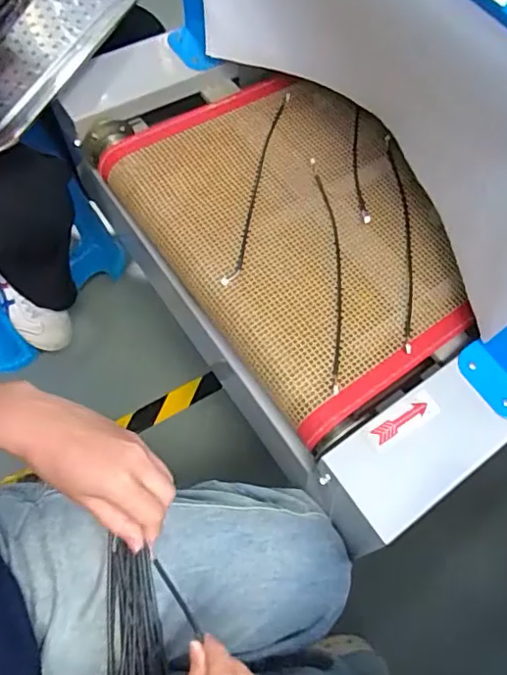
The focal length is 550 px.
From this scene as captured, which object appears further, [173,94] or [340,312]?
[173,94]

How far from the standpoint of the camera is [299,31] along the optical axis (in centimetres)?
54.5

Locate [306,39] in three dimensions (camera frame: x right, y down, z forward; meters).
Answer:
(0.056, -0.308, 0.548)

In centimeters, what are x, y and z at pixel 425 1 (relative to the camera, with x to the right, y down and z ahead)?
(12.2, -23.8, 36.5)

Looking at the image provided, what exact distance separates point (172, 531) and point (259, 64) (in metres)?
0.503

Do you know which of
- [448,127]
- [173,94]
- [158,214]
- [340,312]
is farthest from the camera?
[173,94]

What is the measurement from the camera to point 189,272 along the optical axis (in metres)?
0.568

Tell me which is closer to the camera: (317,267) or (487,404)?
(487,404)

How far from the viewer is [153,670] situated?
1.554 feet

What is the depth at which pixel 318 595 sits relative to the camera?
19.59 inches

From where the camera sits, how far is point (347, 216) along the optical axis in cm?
57.9

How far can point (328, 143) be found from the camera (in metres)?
0.621

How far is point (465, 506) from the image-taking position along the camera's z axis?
3.522 ft

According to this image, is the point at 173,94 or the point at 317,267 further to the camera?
the point at 173,94

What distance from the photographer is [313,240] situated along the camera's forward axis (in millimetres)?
564

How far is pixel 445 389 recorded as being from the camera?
1.581 feet

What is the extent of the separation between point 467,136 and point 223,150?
291 mm

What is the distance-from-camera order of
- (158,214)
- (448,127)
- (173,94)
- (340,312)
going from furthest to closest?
1. (173,94)
2. (158,214)
3. (340,312)
4. (448,127)

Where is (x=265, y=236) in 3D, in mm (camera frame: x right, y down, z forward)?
(15, -108, 573)

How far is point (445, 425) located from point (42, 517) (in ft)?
1.164

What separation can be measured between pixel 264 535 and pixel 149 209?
1.158 feet

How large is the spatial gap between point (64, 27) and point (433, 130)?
1.655 ft
